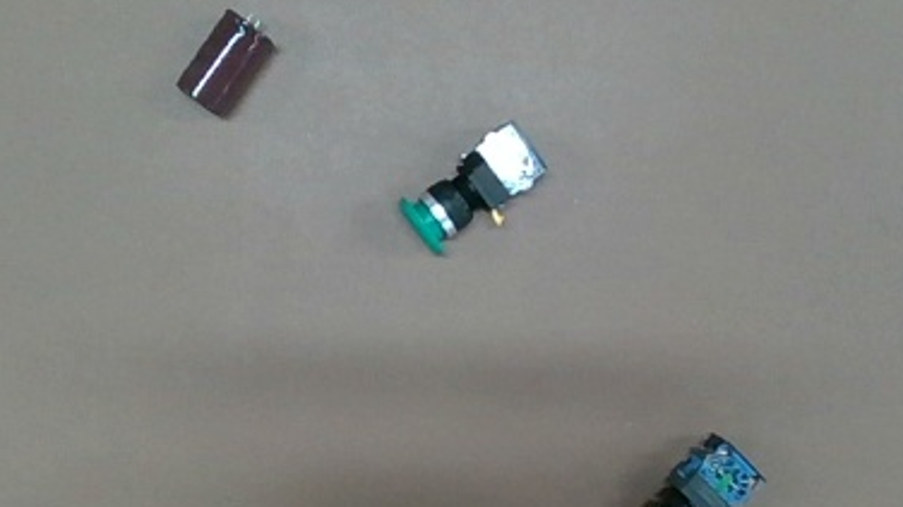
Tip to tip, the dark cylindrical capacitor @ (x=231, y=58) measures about 5.2 cm.
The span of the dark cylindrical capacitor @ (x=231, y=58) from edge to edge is 3.1 cm.
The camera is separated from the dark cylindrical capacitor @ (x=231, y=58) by 50.0 cm.
